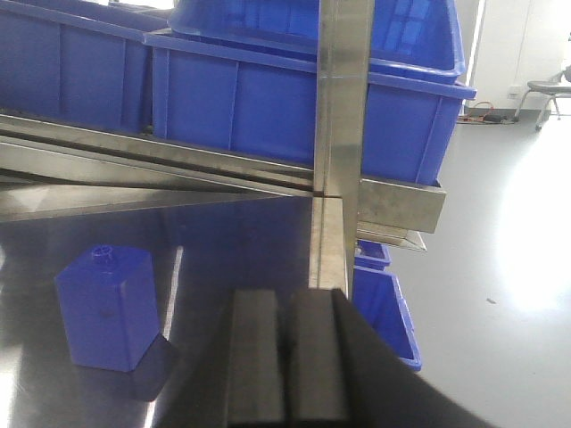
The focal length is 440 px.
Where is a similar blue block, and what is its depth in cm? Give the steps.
Pixel: (105, 289)
Endpoints: (101, 245), (114, 369)
Span in the image = √((114 - 101)² + (369 - 245)²) = 125 px
True span ≈ 8.4 cm
Distance = focal length · true span / span in the image = 440 · 8.4 / 125 = 29.6 cm
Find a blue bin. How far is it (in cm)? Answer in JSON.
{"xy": [76, 58], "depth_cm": 69.5}
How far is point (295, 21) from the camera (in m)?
0.900
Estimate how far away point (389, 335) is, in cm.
115.2
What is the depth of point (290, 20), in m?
0.899
